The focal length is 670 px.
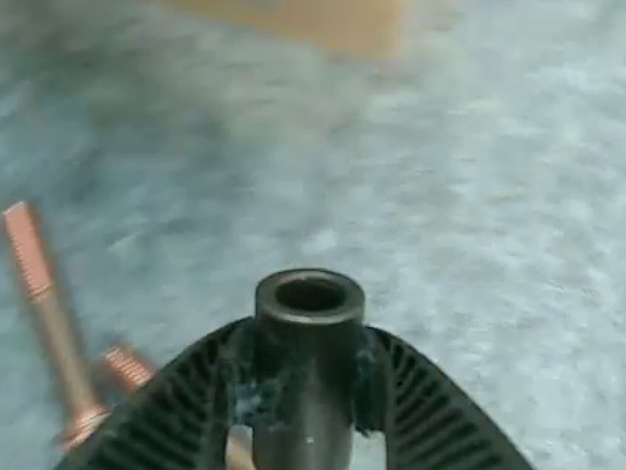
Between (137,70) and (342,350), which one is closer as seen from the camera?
(342,350)

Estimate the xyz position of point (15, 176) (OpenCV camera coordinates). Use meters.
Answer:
(-0.088, -0.018, 0.204)

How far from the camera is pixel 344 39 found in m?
0.184

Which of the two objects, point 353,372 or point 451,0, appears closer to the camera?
point 353,372

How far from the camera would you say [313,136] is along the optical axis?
0.199 meters

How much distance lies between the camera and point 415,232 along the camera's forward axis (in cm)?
19.5

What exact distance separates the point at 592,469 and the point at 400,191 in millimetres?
95

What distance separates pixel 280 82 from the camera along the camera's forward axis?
0.201 metres

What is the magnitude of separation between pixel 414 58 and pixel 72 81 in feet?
0.339

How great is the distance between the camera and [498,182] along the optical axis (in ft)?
0.637

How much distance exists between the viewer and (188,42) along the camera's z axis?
20.4 cm

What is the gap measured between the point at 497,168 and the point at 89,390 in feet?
0.436

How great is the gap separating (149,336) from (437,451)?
12.2cm

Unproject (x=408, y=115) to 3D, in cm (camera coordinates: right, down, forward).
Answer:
(2.8, -3.6, 19.7)

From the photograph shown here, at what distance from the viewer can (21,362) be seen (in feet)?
0.655

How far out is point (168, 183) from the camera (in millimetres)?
201

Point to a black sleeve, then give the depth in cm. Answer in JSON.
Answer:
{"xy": [308, 391], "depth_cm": 11.0}
